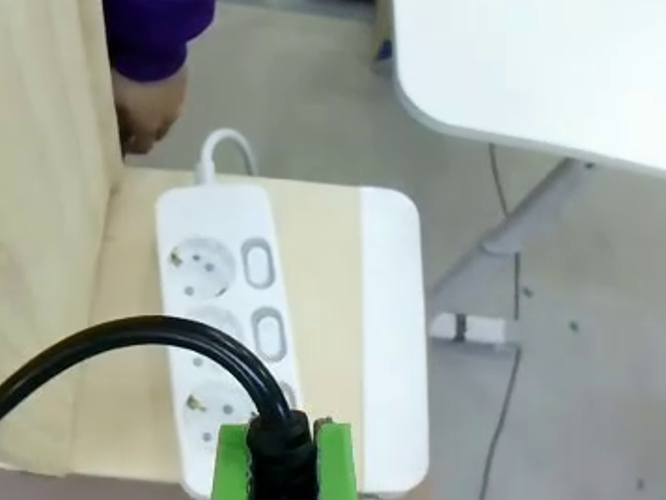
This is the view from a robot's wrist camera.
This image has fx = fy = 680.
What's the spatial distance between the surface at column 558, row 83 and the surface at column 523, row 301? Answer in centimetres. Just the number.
97.5

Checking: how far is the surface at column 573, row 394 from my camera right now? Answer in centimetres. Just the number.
147.3

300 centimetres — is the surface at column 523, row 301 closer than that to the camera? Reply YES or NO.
YES

